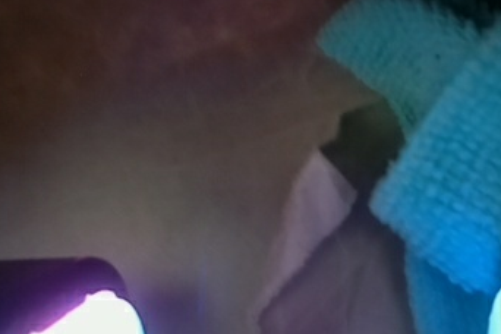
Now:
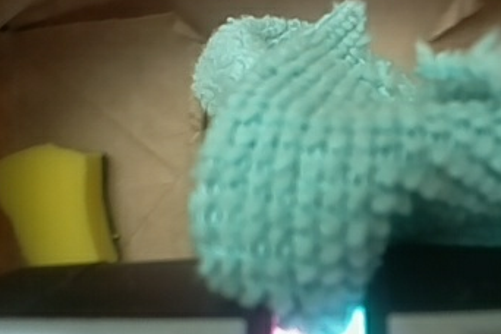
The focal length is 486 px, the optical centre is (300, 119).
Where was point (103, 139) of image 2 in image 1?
out of view
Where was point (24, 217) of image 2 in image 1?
out of view
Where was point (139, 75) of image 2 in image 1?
out of view
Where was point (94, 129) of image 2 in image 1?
out of view
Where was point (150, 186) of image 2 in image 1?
out of view
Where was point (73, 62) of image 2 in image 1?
out of view
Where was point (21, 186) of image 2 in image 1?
out of view
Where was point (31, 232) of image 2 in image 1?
out of view
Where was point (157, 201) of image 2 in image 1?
out of view
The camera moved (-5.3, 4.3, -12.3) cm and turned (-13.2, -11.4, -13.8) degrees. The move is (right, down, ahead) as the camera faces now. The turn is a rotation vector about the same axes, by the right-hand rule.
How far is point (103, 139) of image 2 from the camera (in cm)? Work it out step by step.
Match in image 1: out of view, so can't triangulate
Estimated depth ≈ 22.6 cm
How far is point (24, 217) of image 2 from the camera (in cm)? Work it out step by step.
Match in image 1: out of view, so can't triangulate
Estimated depth ≈ 19.9 cm
